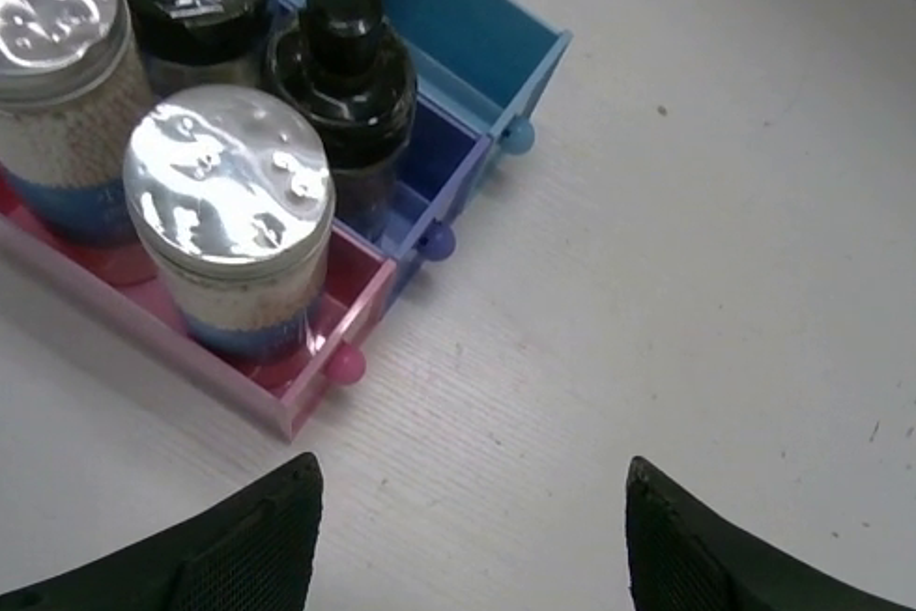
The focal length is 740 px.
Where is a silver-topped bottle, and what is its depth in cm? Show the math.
Position in the image: (229, 184)
Opposite edges: (151, 252), (332, 192)
Span in pixels = √((332 − 151)² + (252 − 192)²) = 191 px
Actual span ≈ 5.3 cm
Depth = focal length × actual span / span in pixels = 740 × 5.3 / 191 = 20.5 cm
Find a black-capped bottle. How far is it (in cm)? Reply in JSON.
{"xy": [341, 64], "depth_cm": 25.3}
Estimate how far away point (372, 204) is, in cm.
32.9
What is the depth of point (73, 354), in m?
0.33
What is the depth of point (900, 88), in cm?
50.0
